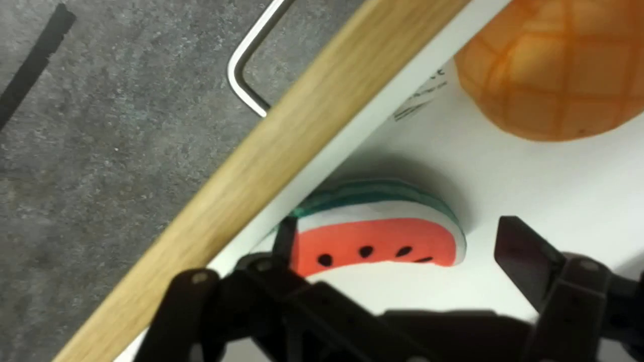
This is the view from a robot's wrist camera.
From this vantage point, how far off is the surface at [391, 86]? Roughly 125 mm.
Estimate the distance from the camera to the watermelon slice at [380, 231]. Roughly 176 mm.
For this image, is the crosshatched orange-brown bun at [559, 70] less than 100 mm away from the camera? (yes/no) No.
Depth of the surface at [100, 118] from the viewer? Roughly 1061 mm.
